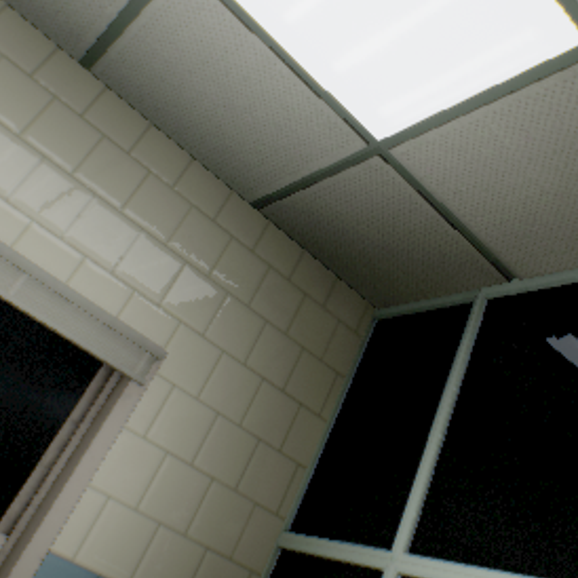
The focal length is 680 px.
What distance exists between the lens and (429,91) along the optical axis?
89.6 inches

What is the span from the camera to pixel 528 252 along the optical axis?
2.78 m

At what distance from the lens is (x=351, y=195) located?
9.84 ft

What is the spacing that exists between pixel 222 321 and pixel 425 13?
179 cm

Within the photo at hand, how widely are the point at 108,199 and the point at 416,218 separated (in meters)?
1.36

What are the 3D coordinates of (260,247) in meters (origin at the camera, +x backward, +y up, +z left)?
(-3.47, 0.22, 0.12)

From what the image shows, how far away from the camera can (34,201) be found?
2.92m

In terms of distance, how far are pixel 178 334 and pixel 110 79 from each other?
3.86 feet

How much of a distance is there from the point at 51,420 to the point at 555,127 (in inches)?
91.0

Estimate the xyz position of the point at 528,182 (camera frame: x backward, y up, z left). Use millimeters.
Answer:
(-2429, 408, -913)

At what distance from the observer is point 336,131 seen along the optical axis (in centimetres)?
268

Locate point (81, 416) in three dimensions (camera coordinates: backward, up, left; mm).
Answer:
(-3063, -514, 843)

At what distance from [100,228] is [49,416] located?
797mm

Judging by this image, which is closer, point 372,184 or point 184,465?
point 372,184

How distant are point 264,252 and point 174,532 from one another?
133 centimetres

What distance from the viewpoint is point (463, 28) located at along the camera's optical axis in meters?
1.99

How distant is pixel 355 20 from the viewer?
7.08 feet

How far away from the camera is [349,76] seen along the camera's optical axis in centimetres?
239

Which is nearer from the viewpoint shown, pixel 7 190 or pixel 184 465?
pixel 7 190

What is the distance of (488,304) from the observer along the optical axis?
3102 mm
